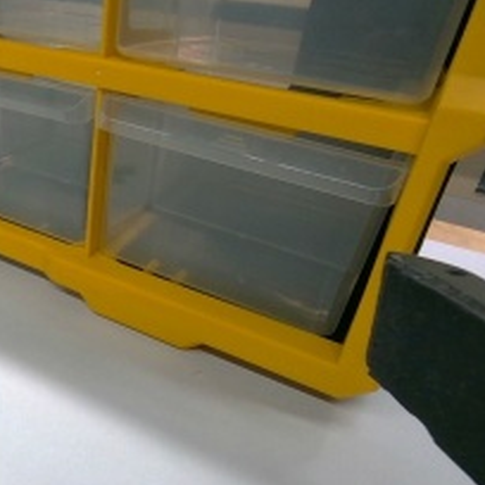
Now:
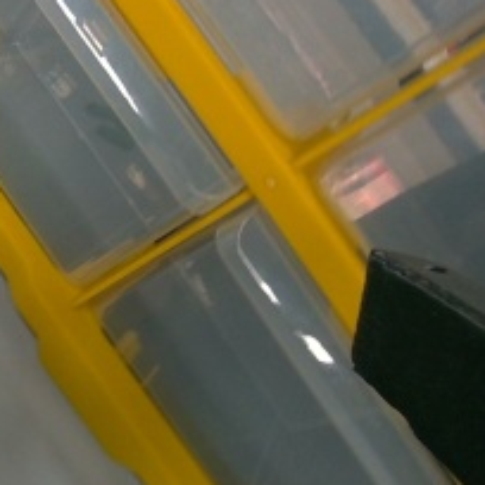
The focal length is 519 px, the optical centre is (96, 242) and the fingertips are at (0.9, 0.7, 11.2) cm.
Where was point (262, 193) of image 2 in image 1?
[99, 82]
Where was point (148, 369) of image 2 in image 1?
[174, 272]
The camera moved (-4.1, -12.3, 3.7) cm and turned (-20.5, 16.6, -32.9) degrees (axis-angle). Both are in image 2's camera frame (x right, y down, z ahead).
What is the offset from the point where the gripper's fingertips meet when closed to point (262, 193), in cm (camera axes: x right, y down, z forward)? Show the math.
In image 1: (99, 82)
Lens distortion: small
With the camera's turn undone = (99, 82) rotated by (20.5, -16.6, 32.9) degrees = (106, -163)
Disparity in y = -163 − 193 = -356 px
Pixels from centre = -163 − 242 = -405 px
Depth = (focal length × move down − pixels from centre × move ahead) ÷ disparity = (519 × (-12.3) − (-405) × 3.7) ÷ (-356) = (-6383.7 − (-1498.5)) ÷ (-356) = -4885.2 ÷ (-356) = 13.7 cm
Right of the camera = (x − centre x) × depth ÷ focal length = (262 − 96) × 13.7 ÷ 519 = 4.4 cm
Down from the camera = (y − centre y) × depth ÷ focal length = (193 − 242) × 13.7 ÷ 519 = -1.3 cm
Offset = (right, down, depth) − fingertips = (4.4, -1.3, 13.7) − (0.9, 0.7, 11.2) = (3.5, -2.0, 2.5) cm
Between the fingers? no
